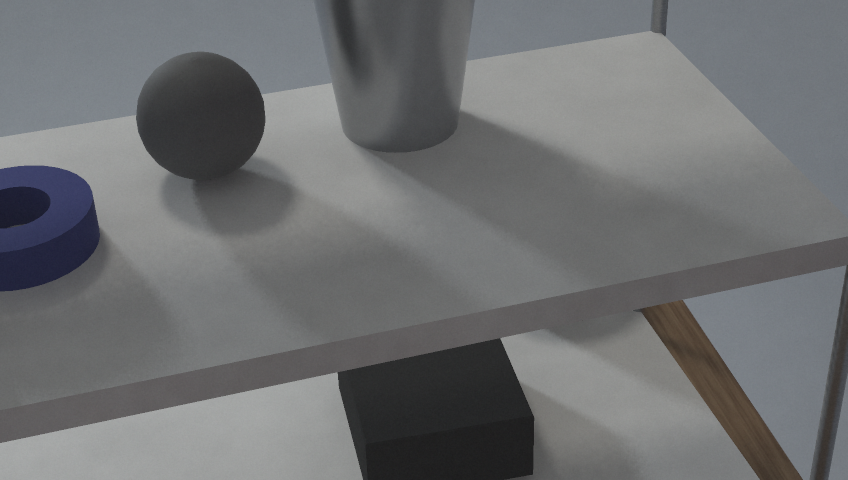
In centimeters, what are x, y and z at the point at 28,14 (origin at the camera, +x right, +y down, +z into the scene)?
(-78.8, -45.0, 280.1)

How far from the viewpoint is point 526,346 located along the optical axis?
32.40 inches

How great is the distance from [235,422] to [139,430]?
53 millimetres

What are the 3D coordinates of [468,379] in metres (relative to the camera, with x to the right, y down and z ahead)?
(0.023, 0.073, 0.736)

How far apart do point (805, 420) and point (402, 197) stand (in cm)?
125.7

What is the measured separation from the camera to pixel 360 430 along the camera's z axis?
710mm

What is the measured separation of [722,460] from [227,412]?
0.271 meters

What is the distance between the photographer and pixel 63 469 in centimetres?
74.8

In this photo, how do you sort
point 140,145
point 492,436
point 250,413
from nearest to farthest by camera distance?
point 140,145 → point 492,436 → point 250,413

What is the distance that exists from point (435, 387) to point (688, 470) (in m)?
0.139

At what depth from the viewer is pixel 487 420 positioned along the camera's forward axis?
709mm

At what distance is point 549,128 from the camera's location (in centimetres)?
66.3

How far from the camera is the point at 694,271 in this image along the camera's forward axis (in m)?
0.568

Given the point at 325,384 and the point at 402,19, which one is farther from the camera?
the point at 325,384

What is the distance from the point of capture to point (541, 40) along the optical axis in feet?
8.662

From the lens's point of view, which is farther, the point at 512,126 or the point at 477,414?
the point at 477,414

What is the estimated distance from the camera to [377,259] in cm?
57.8
